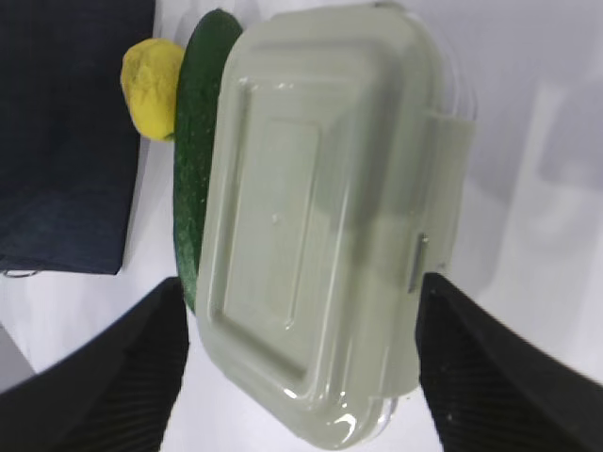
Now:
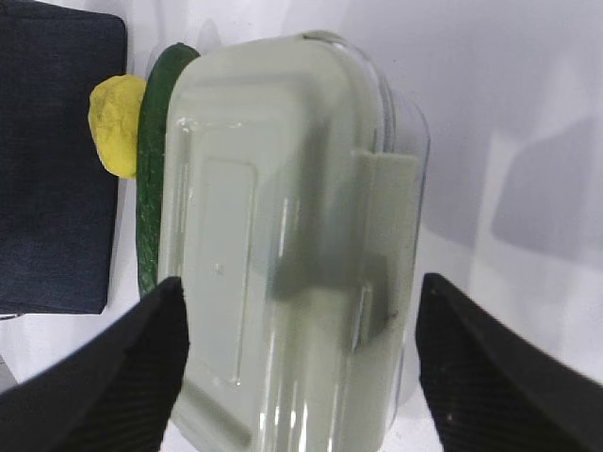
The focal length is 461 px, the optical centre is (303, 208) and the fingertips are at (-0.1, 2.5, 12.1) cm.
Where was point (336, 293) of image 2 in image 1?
[395, 244]
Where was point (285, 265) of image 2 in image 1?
[347, 218]
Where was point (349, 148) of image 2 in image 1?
[419, 109]
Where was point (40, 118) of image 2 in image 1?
[71, 77]
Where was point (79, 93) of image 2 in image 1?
[108, 55]
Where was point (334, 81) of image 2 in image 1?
[407, 47]
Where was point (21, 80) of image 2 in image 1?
[52, 39]
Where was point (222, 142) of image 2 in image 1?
[286, 102]
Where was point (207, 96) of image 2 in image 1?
[272, 58]
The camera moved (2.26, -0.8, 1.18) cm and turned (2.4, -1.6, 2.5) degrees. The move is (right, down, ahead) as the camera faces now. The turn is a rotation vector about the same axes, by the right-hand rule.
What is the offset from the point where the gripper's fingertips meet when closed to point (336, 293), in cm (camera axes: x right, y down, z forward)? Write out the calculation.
Same point in image 1: (395, 244)
Lens distortion: small
Without the rotation = (395, 244) rotated by (-2.4, 1.6, -2.5) degrees = (411, 259)
Shift in x = 411 - 336 = 75 px
Pixels from centre = 411 - 303 = 108 px
Depth = (focal length * move right - pixels from centre * move ahead) / shift = (461 * 2.26 - 108 * 1.18) / 75 = (1041.86 - 127.44) / 75 = 914.42 / 75 = 12.2 cm
Right of the camera = (x - centre x) * depth / focal length = (336 - 303) * 12.2 / 461 = 0.9 cm
Down from the camera = (y - centre y) * depth / focal length = (293 - 208) * 12.2 / 461 = 2.2 cm
From the fingertips = (right, down, depth) - fingertips = (0.9, 2.2, 12.2) - (-0.1, 2.5, 12.1) = (1.0, -0.3, 0.1) cm
Would the fingertips close on that exact spot? yes
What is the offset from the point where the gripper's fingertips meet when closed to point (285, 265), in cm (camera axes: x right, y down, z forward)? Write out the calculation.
Same point in image 1: (347, 218)
Lens distortion: small
Without the rotation = (347, 218) rotated by (-2.4, 1.6, -2.5) degrees = (361, 235)
Shift in x = 361 - 285 = 76 px
Pixels from centre = 361 - 303 = 58 px
Depth = (focal length * move right - pixels from centre * move ahead) / shift = (461 * 2.26 - 58 * 1.18) / 76 = (1041.86 - 68.44) / 76 = 973.42 / 76 = 12.8 cm
Right of the camera = (x - centre x) * depth / focal length = (285 - 303) * 12.8 / 461 = -0.5 cm
Down from the camera = (y - centre y) * depth / focal length = (265 - 208) * 12.8 / 461 = 1.6 cm
From the fingertips = (right, down, depth) - fingertips = (-0.5, 1.6, 12.8) - (-0.1, 2.5, 12.1) = (-0.4, -0.9, 0.7) cm
Would the fingertips close on that exact spot? maybe
